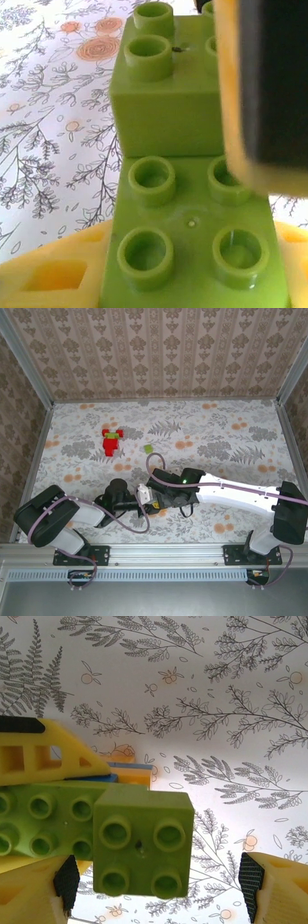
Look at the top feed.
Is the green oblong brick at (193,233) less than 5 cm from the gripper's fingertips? yes
